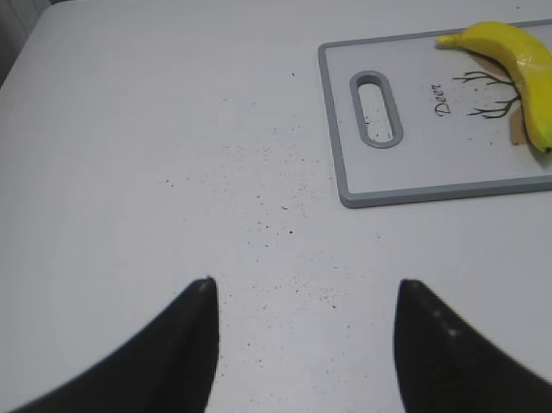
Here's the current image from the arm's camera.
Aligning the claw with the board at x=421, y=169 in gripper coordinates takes 10.4 centimetres to the right and 6.0 centimetres down.
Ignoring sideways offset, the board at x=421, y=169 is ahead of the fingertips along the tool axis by 29.7 centimetres.
